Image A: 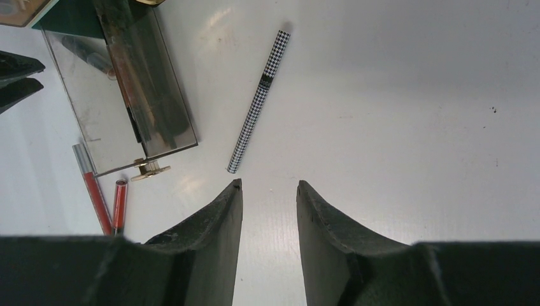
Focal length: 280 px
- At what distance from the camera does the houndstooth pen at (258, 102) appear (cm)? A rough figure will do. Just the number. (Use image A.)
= 23
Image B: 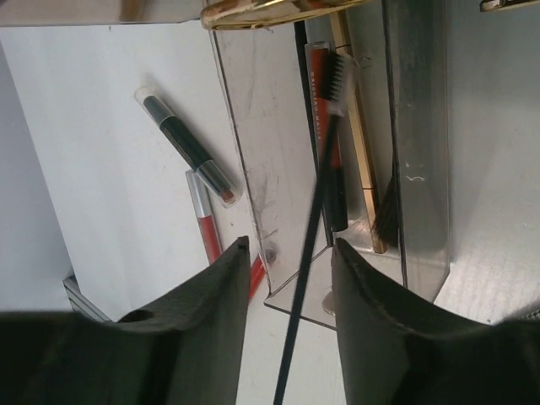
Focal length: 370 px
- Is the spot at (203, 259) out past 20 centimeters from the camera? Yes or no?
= Yes
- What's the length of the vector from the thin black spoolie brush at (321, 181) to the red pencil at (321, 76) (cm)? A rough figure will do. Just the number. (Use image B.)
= 6
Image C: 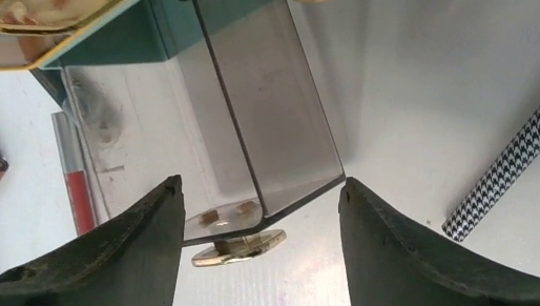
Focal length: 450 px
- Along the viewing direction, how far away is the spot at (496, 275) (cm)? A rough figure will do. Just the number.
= 7
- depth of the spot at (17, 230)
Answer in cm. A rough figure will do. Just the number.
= 36
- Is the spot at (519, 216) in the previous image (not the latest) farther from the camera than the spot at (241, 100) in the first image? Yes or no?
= No
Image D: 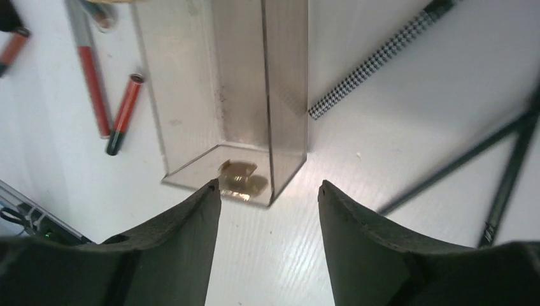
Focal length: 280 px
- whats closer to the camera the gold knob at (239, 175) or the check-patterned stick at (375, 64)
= check-patterned stick
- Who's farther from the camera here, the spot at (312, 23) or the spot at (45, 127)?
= spot at (45, 127)
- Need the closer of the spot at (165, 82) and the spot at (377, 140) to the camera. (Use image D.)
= spot at (377, 140)
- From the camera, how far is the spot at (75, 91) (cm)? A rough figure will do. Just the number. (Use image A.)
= 25
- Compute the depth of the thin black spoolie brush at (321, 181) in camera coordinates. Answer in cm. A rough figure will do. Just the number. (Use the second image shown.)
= 21
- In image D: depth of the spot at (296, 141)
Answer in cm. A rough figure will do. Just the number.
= 19
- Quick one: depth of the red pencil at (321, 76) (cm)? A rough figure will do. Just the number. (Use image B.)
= 18
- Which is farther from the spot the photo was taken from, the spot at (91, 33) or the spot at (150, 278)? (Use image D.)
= spot at (91, 33)
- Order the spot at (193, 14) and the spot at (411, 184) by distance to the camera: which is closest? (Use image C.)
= spot at (411, 184)
